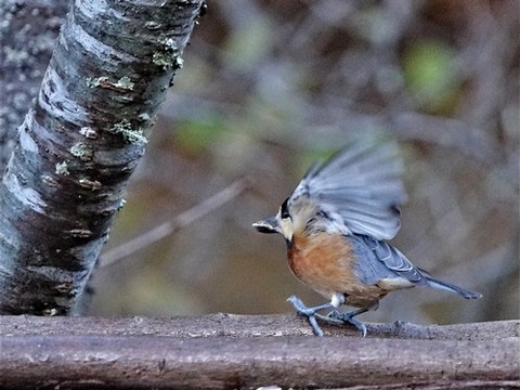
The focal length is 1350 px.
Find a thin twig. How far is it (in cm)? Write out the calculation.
Pixel: (174, 223)
Edge pixels: (100, 264), (249, 182)
Size in pixels = sqrt((249 - 100)^2 + (264 - 182)^2) = 170 px
True size: about 10.2 cm
Distance from the camera = focal length * true size / size in pixels = 1350 * 10.2 / 170 = 81.0 cm
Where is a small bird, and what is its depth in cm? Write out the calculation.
Pixel: (350, 233)
Edge pixels: (348, 144), (363, 335)
Size in pixels = sqrt((363 - 348)^2 + (335 - 144)^2) = 192 px
True size: about 9.4 cm
Distance from the camera = focal length * true size / size in pixels = 1350 * 9.4 / 192 = 66.1 cm
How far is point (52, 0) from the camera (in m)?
0.70
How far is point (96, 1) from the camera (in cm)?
55.5
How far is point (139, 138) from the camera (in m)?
0.58
